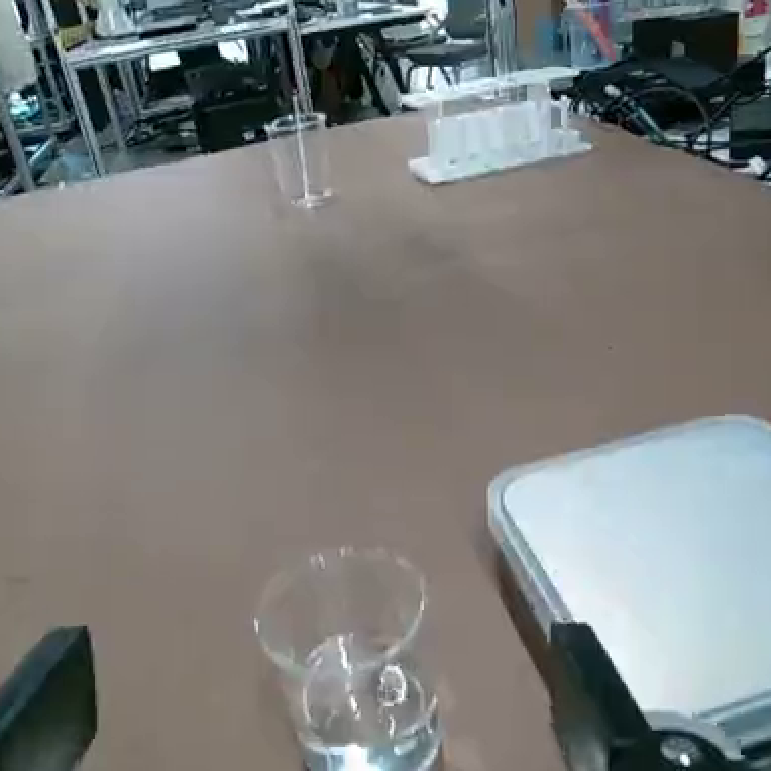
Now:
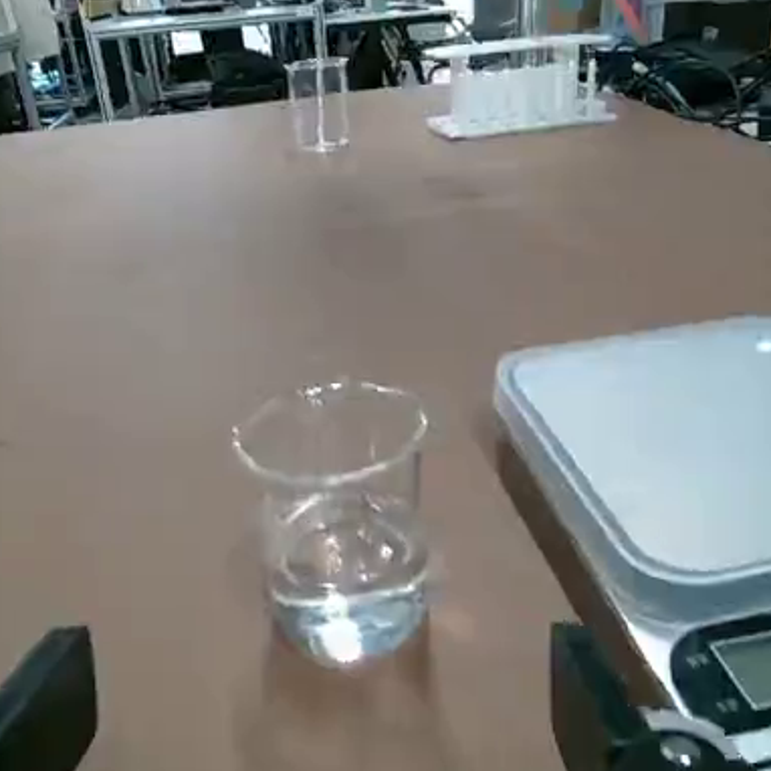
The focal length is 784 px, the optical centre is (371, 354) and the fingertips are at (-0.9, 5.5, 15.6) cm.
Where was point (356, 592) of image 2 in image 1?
[375, 738]
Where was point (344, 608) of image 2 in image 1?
[365, 754]
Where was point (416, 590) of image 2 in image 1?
[429, 728]
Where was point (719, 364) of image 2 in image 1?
[690, 476]
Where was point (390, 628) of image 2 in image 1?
[408, 768]
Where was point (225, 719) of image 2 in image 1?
out of view
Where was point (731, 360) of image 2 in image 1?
[701, 471]
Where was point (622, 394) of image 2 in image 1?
[601, 516]
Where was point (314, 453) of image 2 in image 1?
[328, 618]
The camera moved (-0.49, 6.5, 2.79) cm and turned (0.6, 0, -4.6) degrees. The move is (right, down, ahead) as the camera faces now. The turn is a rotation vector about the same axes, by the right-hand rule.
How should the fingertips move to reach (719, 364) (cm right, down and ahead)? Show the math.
Same point in image 1: (690, 476)
Lens distortion: small
Corrected for the turn = (690, 476) rotated by (-0.6, 0, 4.6) degrees = (679, 510)
Parallax in y = 510 − 364 = 146 px
Pixels from centre = 510 − 354 = 156 px
Depth = (focal length × move down − pixels from centre × move ahead) ÷ parallax = (784 × 6.5 − 156 × 2.79) ÷ 146 = (5096 − 435.24) ÷ 146 = 4660.76 ÷ 146 = 31.9 cm
Right of the camera = (x − centre x) × depth ÷ focal length = (719 − 371) × 31.9 ÷ 784 = 14.2 cm
Down from the camera = (y − centre y) × depth ÷ focal length = (364 − 354) × 31.9 ÷ 784 = 0.4 cm
Offset = (right, down, depth) − fingertips = (14.2, 0.4, 31.9) − (-0.9, 5.5, 15.6) = (15.1, -5.1, 16.3) cm
Between the fingers? no
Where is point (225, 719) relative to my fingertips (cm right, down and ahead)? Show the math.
Same point in image 1: out of view, so can't triangulate
Depth by eye ≈ 22.7 cm
Right of the camera ≈ -4.3 cm
Down from the camera ≈ 10.7 cm
Offset = (right, down, depth) − fingertips = (-4.3, 10.7, 22.7) − (-0.9, 5.5, 15.6) = (-3.4, 5.2, 7.1) cm
Between the fingers? no
